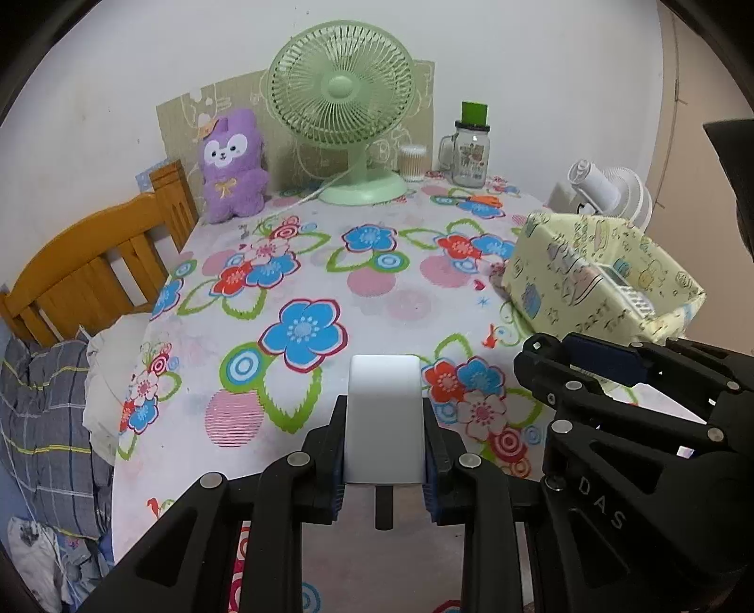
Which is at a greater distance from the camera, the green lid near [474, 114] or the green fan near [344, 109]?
The green lid
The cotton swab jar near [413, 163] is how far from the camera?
0.527m
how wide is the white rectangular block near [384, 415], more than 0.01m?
Yes
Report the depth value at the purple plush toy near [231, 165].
0.407m
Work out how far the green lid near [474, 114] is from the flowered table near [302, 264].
0.437m
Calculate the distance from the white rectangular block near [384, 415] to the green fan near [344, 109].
0.403m
